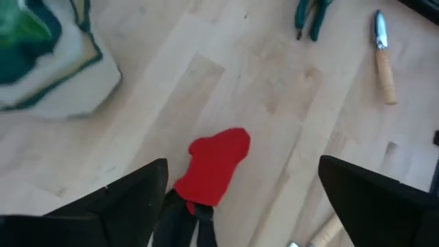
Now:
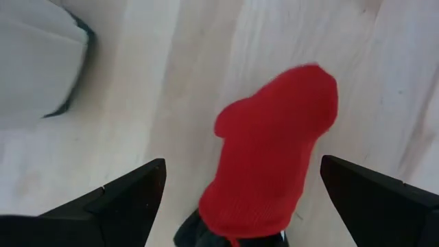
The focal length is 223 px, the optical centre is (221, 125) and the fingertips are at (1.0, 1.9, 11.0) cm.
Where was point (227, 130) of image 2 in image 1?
[196, 152]
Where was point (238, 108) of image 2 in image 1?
[203, 141]
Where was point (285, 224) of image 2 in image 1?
[215, 201]
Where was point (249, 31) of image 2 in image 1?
[215, 102]
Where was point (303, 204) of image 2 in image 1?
[223, 203]
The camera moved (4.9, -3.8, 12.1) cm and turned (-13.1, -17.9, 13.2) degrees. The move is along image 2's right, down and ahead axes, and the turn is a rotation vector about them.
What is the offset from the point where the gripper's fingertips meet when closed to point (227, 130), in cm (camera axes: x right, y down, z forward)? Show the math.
Same point in image 1: (196, 152)
Lens distortion: small
With the camera's turn undone = (196, 152) rotated by (13.1, 17.9, -13.2) degrees = (267, 98)
Parallax in x = 267 - 227 = 40 px
Pixels from centre = 267 - 221 = 46 px
Depth = (focal length * move right - pixels from centre * move ahead) / parallax = (223 * 4.9 - 46 * 12.1) / 40 = (1092.7 - 556.6) / 40 = 536.1 / 40 = 13.4 cm
Right of the camera = (x - centre x) * depth / focal length = (227 - 221) * 13.4 / 223 = 0.4 cm
Down from the camera = (y - centre y) * depth / focal length = (130 - 125) * 13.4 / 223 = 0.3 cm
From the fingertips = (right, down, depth) - fingertips = (0.4, 0.3, 13.4) - (1.0, 1.9, 11.0) = (-0.6, -1.6, 2.4) cm
Between the fingers? no
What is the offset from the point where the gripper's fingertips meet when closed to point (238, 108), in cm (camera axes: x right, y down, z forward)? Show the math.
Same point in image 1: (203, 141)
Lens distortion: small
With the camera's turn undone = (203, 141) rotated by (13.1, 17.9, -13.2) degrees = (272, 85)
Parallax in x = 272 - 238 = 34 px
Pixels from centre = 272 - 221 = 51 px
Depth = (focal length * move right - pixels from centre * move ahead) / parallax = (223 * 4.9 - 51 * 12.1) / 34 = (1092.7 - 617.1) / 34 = 475.6 / 34 = 14.0 cm
Right of the camera = (x - centre x) * depth / focal length = (238 - 221) * 14.0 / 223 = 1.1 cm
Down from the camera = (y - centre y) * depth / focal length = (108 - 125) * 14.0 / 223 = -1.1 cm
From the fingertips = (right, down, depth) - fingertips = (1.1, -1.1, 14.0) - (1.0, 1.9, 11.0) = (0.1, -3.0, 3.0) cm
Between the fingers? no
